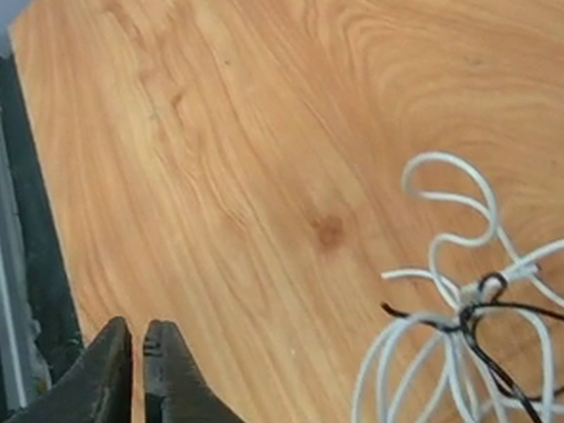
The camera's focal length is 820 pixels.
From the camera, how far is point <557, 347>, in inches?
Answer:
Approx. 9.0 inches.
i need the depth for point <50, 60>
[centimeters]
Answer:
Approx. 49.3 centimeters.
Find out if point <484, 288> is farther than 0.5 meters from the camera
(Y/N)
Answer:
N.
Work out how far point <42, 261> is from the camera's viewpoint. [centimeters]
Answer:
Approx. 40.0 centimeters.
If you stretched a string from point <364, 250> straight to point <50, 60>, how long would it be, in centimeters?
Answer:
Approx. 29.2 centimeters.
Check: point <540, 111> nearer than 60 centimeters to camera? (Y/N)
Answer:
Y.
